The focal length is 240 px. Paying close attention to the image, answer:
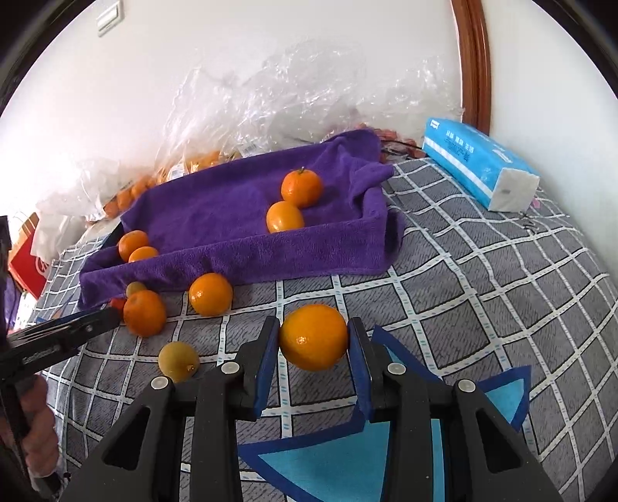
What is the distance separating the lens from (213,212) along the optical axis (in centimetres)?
27.2

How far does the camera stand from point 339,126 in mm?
320

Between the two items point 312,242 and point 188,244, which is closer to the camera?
point 312,242

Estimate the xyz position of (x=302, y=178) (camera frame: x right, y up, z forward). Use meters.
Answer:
(-0.011, 0.083, 0.224)

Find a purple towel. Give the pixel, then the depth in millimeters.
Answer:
(231, 200), 284 millimeters

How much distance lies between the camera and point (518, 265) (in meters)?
0.142

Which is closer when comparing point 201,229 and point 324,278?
point 324,278

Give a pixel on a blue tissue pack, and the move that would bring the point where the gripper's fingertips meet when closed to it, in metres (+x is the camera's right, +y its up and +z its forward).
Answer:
(479, 163), offset (0.173, 0.141, 0.061)

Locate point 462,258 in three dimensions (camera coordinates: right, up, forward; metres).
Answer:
(0.117, 0.004, 0.160)

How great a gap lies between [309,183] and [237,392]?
19.9cm

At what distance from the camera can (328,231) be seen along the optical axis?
0.528ft

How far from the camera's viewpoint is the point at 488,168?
7.03 inches

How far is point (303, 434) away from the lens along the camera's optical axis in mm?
96

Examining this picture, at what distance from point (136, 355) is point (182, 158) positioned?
0.362m

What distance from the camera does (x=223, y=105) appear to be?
34.4 cm

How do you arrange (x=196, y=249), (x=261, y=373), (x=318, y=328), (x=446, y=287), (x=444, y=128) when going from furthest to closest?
(x=444, y=128)
(x=196, y=249)
(x=446, y=287)
(x=318, y=328)
(x=261, y=373)

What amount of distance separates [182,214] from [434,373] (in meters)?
0.329

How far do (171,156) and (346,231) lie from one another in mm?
407

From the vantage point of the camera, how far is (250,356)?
0.277 ft
